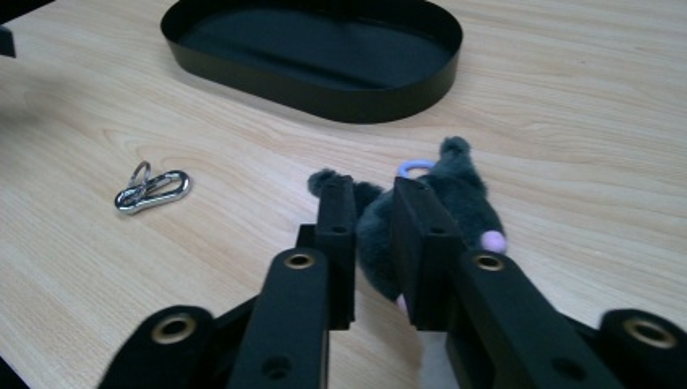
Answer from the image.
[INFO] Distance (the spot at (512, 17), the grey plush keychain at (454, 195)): 28.3 cm
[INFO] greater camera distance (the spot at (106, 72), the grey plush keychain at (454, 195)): the spot at (106, 72)
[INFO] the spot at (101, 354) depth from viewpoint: 17.6 cm
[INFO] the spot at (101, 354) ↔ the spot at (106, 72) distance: 29.0 cm
